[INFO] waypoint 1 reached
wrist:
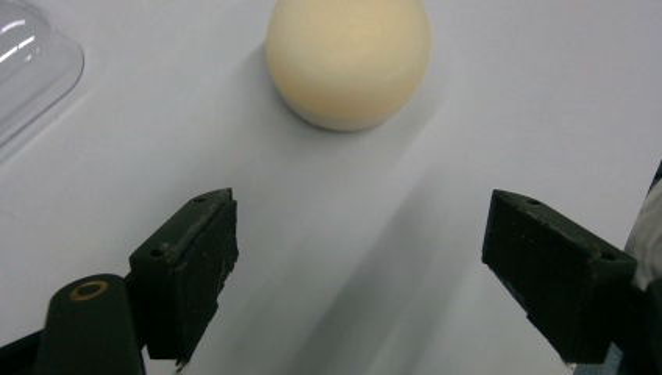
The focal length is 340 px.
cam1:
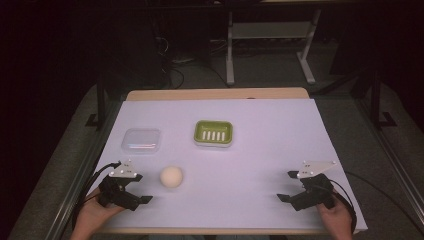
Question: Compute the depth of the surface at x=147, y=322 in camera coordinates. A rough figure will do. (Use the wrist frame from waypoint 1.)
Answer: 66 mm

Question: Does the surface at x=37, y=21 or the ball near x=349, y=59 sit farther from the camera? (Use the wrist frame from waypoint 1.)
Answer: The surface at x=37, y=21

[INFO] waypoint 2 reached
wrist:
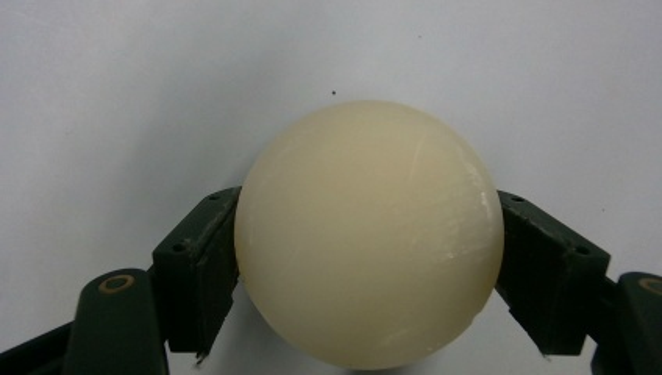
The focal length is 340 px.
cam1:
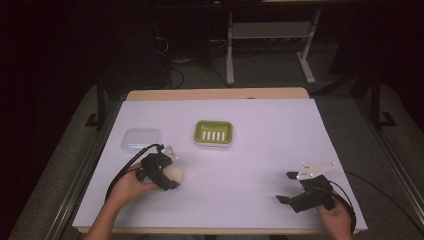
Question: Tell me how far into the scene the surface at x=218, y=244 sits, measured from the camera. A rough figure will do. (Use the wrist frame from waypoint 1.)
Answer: 81 mm

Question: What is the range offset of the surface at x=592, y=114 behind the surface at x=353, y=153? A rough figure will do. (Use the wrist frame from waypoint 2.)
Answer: 47 mm

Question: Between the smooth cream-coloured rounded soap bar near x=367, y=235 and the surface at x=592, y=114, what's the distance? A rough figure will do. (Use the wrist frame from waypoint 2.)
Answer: 107 mm

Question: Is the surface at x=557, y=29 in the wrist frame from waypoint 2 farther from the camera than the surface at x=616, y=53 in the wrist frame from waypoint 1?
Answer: No

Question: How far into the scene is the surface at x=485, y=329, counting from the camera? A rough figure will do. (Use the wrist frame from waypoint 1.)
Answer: 134 mm

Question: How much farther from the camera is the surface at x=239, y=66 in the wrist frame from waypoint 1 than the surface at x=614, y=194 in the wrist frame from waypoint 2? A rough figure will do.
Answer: 44 mm

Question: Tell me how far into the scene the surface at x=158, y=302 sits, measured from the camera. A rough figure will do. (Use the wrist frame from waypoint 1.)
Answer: 65 mm

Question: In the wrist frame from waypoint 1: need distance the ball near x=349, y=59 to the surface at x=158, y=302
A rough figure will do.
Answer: 103 mm

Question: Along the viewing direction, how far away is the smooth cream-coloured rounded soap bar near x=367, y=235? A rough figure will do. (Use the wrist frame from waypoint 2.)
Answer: 72 mm

